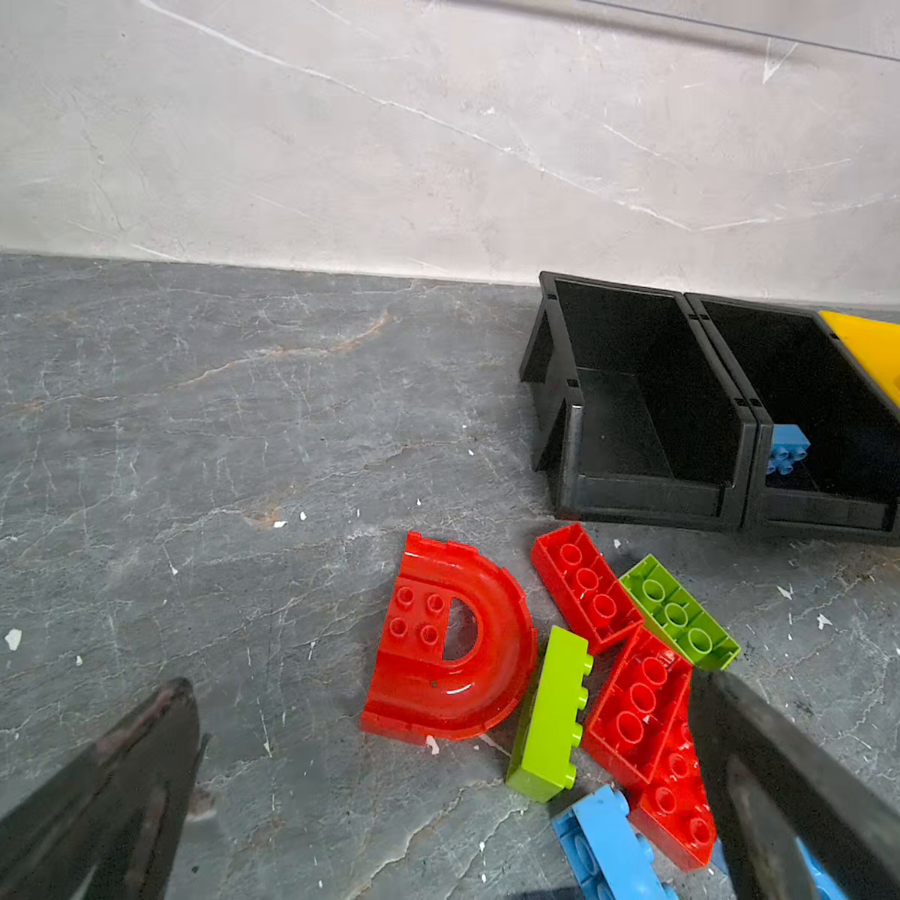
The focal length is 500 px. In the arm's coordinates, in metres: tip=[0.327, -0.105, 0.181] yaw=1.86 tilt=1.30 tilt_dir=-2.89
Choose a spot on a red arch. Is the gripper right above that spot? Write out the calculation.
Red arch: pixel (500, 616)
Going straight down, the gripper lands at: (392, 880)
Offset right in the image ≈ 0.049 m
Offset up in the image ≈ 0.102 m
Image right, in the arm's axes = (cos(yaw), sin(yaw)) = (cos(1.86), sin(1.86)) = (-0.285, 0.958)
Image up, in the arm's axes = (-sin(yaw), cos(yaw)) = (-0.958, -0.285)
Move = offset right · image right + offset up · image up = 0.049 · (-0.285, 0.958) + 0.102 · (-0.958, -0.285) = (-0.112, 0.018) m
Target = tip + move = (0.327, -0.105) + (-0.112, 0.018) = (0.215, -0.087) m
Distance to move = √((-0.112)² + 0.018²) = 0.113 m
Lined up (within 0.02 m)? 0.113 ≥ 0.02, so no
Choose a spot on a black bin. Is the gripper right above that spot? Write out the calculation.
Black bin: pixel (651, 499)
Going straight down, the gripper lands at: (392, 880)
Offset right in the image ≈ 0.145 m
Offset up in the image ≈ 0.167 m
Image right, in the arm's axes = (cos(yaw), sin(yaw)) = (cos(1.86), sin(1.86)) = (-0.285, 0.958)
Image up, in the arm's axes = (-sin(yaw), cos(yaw)) = (-0.958, -0.285)
Move = offset right · image right + offset up · image up = 0.145 · (-0.285, 0.958) + 0.167 · (-0.958, -0.285) = (-0.201, 0.091) m
Target = tip + move = (0.327, -0.105) + (-0.201, 0.091) = (0.126, -0.014) m
Distance to move = √((-0.201)² + 0.091²) = 0.221 m
Lined up (within 0.02 m)? 0.221 ≥ 0.02, so no
